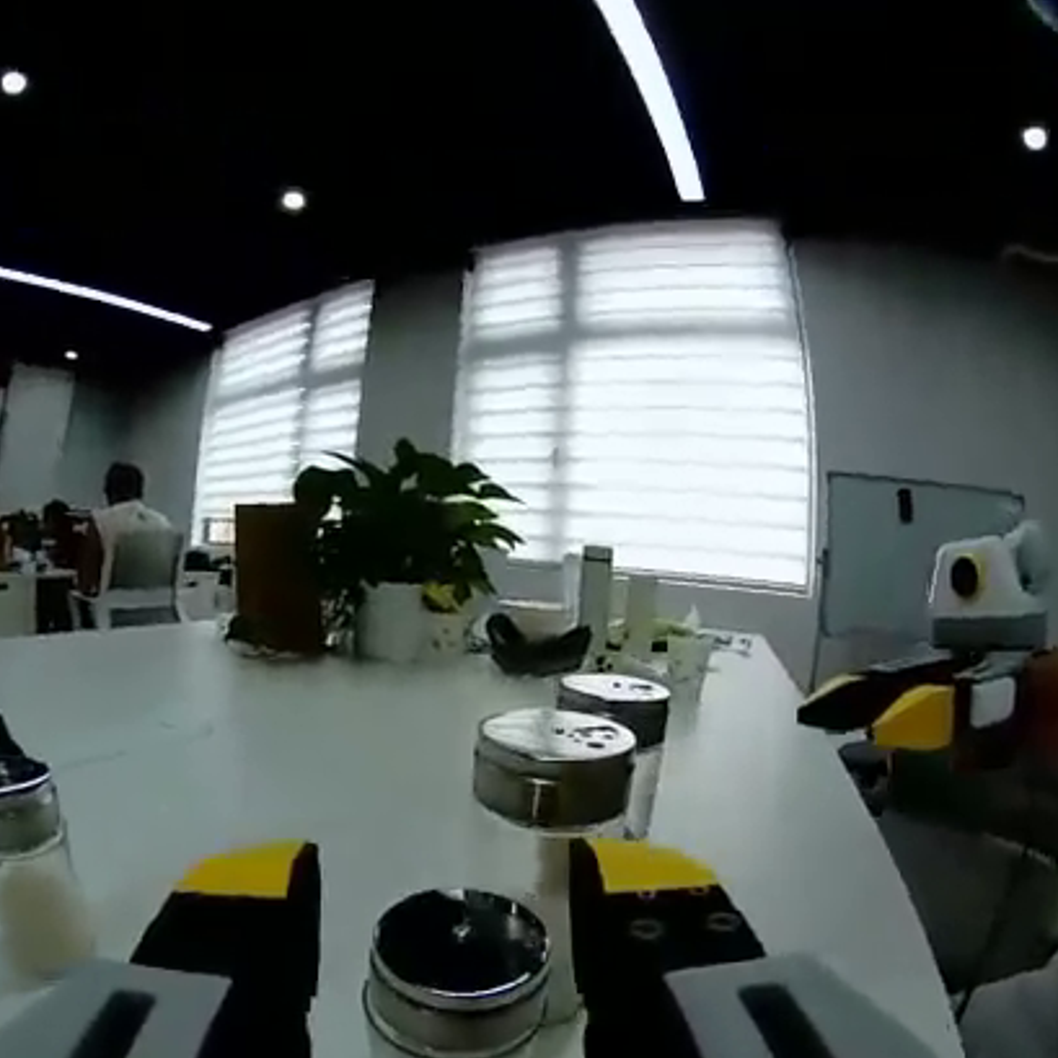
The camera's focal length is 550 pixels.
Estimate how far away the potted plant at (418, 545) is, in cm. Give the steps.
True span ≈ 31.0 cm
Edge pixels: (316, 574), (500, 523)
Span in pixels = sqrt((500 - 316)^2 + (574 - 523)^2) = 191 px
Depth = focal length * true span / span in pixels = 550 * 31.0 / 191 = 89.3 cm
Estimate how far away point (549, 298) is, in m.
2.405
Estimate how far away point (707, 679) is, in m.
0.864
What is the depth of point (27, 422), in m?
3.511
